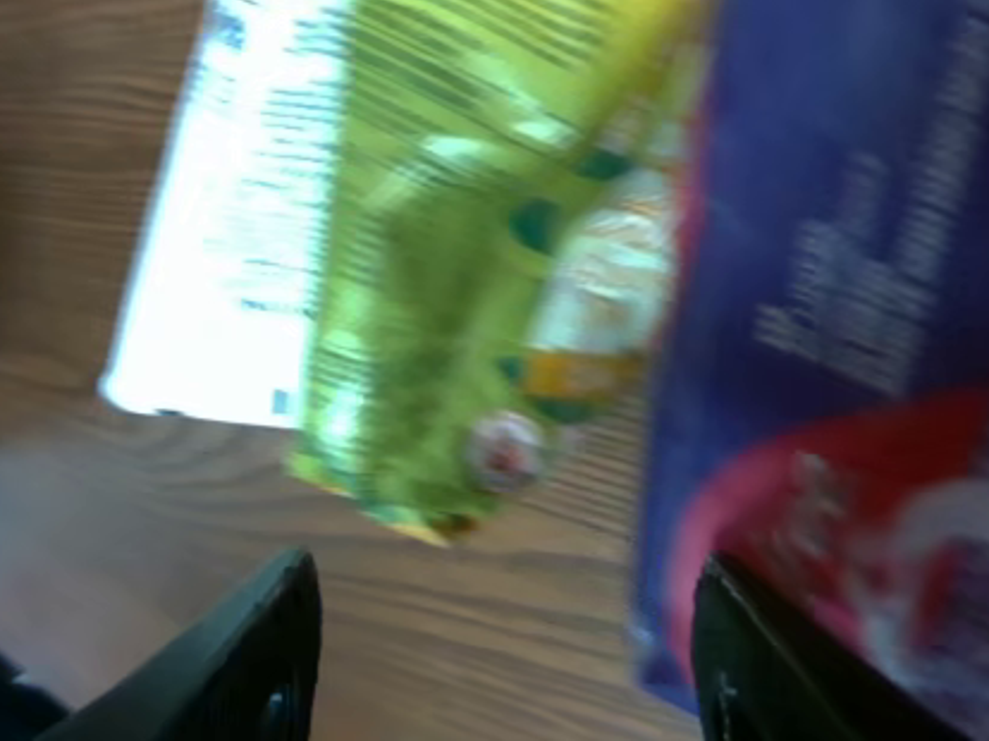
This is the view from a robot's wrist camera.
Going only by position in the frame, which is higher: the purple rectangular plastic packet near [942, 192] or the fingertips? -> the purple rectangular plastic packet near [942, 192]
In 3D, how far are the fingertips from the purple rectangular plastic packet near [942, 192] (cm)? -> 6.5 cm
